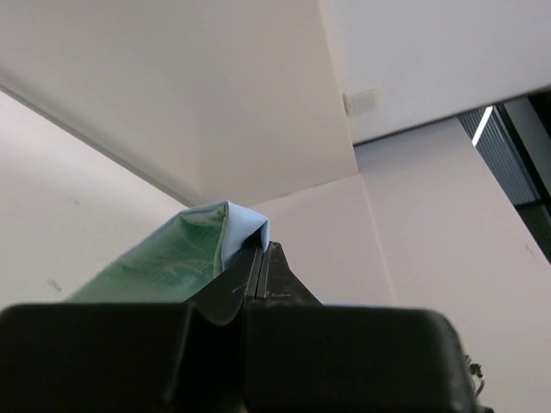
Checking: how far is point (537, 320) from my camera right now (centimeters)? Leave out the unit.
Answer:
79.4
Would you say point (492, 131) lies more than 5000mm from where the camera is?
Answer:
no
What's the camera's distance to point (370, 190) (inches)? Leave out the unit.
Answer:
42.3
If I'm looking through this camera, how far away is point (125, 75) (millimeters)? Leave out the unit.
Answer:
593
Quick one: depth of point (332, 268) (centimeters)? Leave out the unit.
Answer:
106.1
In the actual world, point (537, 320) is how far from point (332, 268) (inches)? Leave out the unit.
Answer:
20.6
